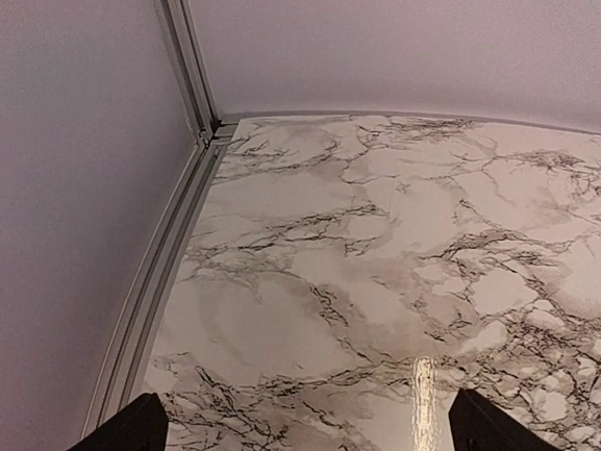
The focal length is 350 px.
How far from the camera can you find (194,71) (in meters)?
0.410

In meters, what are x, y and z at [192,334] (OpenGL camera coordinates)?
(-0.081, -0.082, -0.247)

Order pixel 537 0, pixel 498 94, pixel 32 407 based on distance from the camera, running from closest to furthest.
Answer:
pixel 32 407
pixel 537 0
pixel 498 94

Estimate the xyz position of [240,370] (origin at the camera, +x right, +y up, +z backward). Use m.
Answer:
(-0.042, -0.099, -0.226)

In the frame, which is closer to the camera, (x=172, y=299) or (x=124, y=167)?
(x=172, y=299)

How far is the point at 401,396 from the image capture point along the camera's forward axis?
0.202m

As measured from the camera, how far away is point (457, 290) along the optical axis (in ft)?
0.813

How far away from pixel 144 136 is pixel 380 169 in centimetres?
25.6

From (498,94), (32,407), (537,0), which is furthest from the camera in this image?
(498,94)

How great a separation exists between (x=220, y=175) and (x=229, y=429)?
0.827ft

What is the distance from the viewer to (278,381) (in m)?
0.218

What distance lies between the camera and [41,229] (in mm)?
215

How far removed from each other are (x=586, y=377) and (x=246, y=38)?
487 millimetres

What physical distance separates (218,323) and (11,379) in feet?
0.535

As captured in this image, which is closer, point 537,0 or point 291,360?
point 291,360

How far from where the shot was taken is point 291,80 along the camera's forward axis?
42.9cm

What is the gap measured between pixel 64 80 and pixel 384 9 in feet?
1.101

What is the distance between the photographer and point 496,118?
0.416m

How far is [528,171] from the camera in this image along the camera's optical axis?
32.5 centimetres

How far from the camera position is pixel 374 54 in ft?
1.270

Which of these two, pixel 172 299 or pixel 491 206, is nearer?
pixel 172 299

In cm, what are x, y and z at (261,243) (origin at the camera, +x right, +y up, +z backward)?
(-3.3, -1.5, -29.9)

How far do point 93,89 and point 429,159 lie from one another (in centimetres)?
33.7
